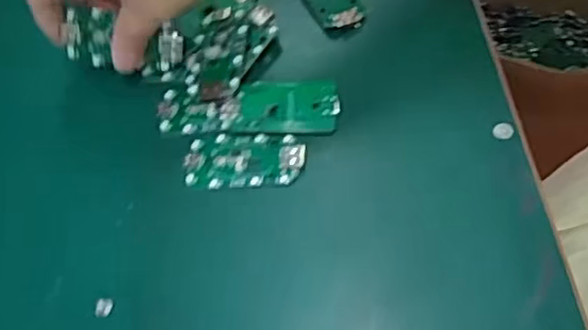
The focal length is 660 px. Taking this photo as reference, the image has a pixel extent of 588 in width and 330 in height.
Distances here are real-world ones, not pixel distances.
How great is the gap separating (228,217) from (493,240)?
13.6 cm

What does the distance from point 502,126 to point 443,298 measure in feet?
0.34

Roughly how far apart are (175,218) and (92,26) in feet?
0.40

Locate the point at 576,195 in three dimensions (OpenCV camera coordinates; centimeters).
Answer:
(16.4, 1.8, 36.2)

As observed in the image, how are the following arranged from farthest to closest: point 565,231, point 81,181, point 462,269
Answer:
point 81,181, point 565,231, point 462,269

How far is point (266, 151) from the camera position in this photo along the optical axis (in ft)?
1.19

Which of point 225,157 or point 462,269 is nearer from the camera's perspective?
point 462,269

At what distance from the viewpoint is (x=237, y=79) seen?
1.222 ft

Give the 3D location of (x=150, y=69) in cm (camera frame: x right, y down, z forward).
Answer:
(-8.3, -5.7, 40.3)

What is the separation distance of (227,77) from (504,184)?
0.543 ft

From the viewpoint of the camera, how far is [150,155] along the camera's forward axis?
37.8cm

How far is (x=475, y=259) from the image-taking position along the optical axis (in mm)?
316

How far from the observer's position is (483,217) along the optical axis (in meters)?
0.33

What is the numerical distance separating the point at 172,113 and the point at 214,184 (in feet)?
0.18

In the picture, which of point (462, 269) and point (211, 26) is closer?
point (462, 269)

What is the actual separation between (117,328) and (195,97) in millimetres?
133

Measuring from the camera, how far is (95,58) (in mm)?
395

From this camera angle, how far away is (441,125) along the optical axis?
0.36m

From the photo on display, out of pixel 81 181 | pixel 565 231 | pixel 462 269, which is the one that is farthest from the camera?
pixel 81 181

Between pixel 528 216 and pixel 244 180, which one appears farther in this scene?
pixel 244 180

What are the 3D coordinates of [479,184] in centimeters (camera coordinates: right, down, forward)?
(9.7, 1.1, 33.4)

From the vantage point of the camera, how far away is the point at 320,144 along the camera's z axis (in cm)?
36.1

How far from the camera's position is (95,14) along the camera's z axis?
0.38 metres
